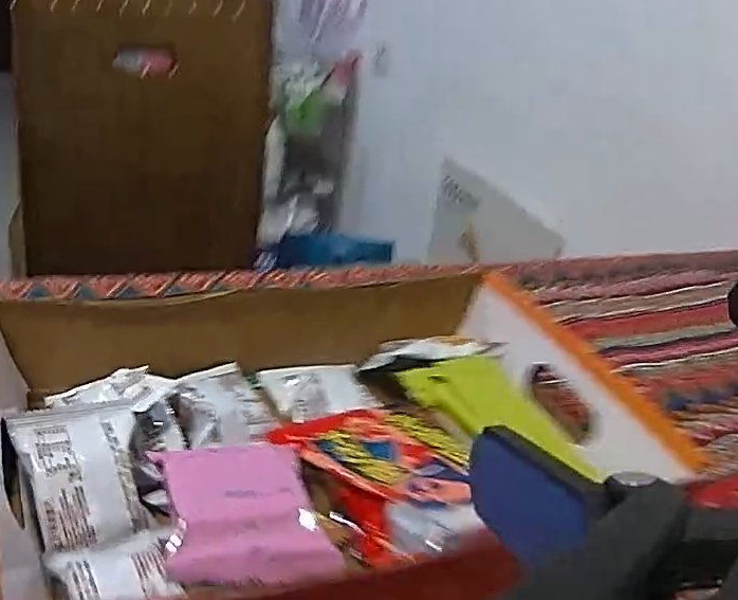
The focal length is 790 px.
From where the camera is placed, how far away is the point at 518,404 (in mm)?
429

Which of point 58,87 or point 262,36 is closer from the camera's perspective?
point 58,87

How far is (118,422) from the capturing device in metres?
0.373

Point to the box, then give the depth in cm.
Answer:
[570, 374], 45.9 cm

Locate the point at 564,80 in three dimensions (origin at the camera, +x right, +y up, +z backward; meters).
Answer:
(0.340, 0.362, -1.282)

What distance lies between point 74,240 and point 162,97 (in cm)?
25.2

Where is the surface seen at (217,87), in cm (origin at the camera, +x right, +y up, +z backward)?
(-22.2, 31.7, -113.4)

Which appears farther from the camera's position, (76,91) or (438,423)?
(76,91)

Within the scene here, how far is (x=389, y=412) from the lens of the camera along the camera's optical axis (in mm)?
454

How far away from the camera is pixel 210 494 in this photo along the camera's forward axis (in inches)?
13.47

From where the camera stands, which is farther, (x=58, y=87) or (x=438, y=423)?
(x=58, y=87)

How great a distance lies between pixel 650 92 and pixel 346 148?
3.770 ft

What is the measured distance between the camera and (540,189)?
137.3 cm

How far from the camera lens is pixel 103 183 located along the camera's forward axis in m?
1.109

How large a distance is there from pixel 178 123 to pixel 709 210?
0.775 m

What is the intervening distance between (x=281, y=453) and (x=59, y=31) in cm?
87.7

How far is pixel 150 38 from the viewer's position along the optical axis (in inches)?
42.56

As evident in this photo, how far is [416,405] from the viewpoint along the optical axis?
45.3 centimetres
